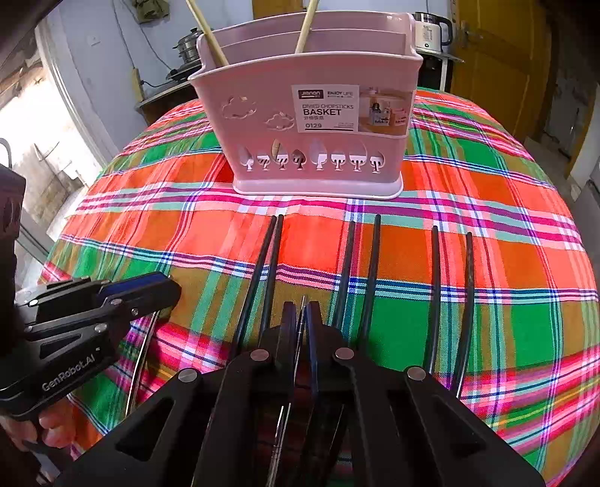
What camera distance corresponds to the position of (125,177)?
26.0 centimetres

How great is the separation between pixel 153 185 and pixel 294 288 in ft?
0.695

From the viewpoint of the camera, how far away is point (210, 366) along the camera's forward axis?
11.4cm

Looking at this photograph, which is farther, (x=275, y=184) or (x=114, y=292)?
(x=275, y=184)

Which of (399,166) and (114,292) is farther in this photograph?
(399,166)

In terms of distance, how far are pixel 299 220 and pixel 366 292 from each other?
0.227ft

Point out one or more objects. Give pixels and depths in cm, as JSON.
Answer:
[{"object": "pink basket", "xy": [311, 124], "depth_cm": 12.9}]

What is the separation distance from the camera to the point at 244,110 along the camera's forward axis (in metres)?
0.125

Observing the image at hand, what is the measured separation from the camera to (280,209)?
17.0cm

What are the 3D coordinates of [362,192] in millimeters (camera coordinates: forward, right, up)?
(165, 48, 44)

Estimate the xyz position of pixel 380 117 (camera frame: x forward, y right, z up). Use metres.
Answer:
(0.114, 0.049, 0.080)

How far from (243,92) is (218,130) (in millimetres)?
41

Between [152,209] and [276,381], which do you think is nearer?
[276,381]

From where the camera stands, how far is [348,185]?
16.6cm

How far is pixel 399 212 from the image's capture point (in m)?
0.153

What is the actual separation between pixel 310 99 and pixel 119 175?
33.4cm

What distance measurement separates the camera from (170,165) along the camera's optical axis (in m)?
0.237

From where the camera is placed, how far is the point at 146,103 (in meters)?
0.915
